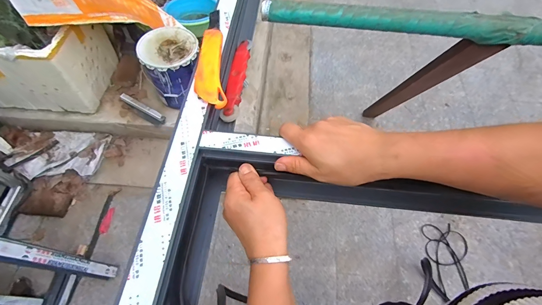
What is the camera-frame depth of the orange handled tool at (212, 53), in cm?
42.6
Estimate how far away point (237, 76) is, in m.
0.497
